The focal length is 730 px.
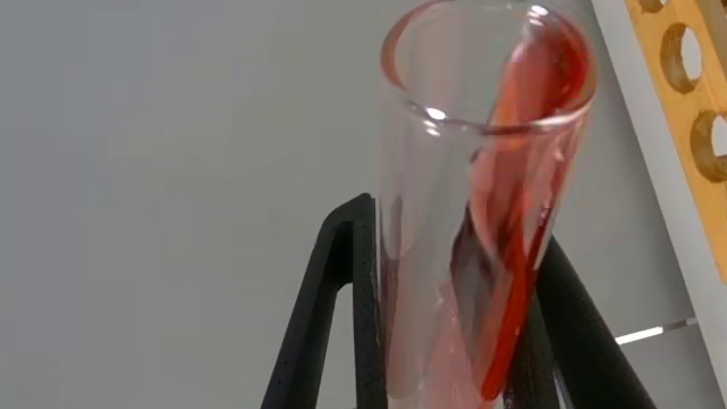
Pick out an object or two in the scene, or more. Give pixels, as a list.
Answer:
- tube (480, 140)

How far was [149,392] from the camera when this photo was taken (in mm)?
403

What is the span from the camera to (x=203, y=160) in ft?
1.427

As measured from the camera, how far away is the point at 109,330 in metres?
0.410

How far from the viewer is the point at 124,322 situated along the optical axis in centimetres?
41.1

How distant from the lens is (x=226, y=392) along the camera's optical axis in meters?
0.405

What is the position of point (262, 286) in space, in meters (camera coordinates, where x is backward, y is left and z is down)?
(-0.420, 0.058, 0.048)

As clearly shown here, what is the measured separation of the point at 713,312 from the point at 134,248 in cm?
32.9

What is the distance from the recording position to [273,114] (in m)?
0.444

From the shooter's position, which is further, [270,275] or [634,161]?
[634,161]

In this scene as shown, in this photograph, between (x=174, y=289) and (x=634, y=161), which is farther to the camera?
(x=634, y=161)

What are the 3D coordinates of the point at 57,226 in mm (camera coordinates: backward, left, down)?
(-422, 176, 13)

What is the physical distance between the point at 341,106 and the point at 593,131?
6.12 inches

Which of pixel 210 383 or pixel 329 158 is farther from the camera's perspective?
pixel 329 158

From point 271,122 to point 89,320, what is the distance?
6.12 inches

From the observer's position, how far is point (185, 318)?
41.3 cm

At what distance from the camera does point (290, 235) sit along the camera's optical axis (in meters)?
0.427

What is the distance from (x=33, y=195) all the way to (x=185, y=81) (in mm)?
111
